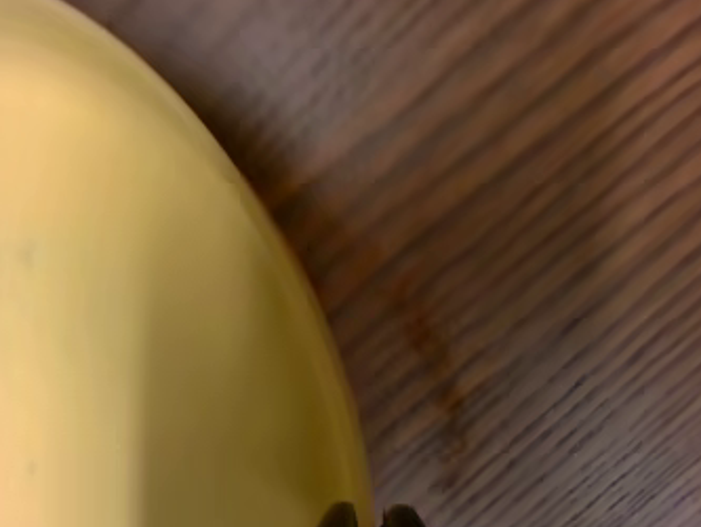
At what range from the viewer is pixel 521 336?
0.167 metres

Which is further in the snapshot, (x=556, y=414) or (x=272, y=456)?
(x=556, y=414)

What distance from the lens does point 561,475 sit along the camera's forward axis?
0.173 metres

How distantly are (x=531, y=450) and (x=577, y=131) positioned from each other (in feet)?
0.261

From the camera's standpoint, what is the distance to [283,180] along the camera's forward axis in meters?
0.162

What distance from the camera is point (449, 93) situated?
0.521 feet

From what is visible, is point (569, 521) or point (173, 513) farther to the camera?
point (569, 521)

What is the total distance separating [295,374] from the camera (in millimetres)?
136

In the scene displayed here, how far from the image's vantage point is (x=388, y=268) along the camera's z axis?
0.165 meters

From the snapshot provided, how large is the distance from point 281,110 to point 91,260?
2.13 inches

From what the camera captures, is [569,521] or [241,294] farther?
[569,521]

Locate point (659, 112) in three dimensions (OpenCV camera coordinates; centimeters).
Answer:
(7.3, -3.5, 15.9)

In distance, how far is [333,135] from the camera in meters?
0.160

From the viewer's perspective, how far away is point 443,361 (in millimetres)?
168

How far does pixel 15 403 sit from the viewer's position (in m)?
0.149

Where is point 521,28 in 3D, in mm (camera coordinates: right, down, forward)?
(39, -54, 157)

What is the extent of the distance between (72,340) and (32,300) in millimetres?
12

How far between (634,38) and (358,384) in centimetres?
10.4

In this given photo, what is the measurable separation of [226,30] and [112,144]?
4.2 centimetres

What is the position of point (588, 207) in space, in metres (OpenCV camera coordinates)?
(0.057, -0.013, 0.162)

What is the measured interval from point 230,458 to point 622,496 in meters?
0.104
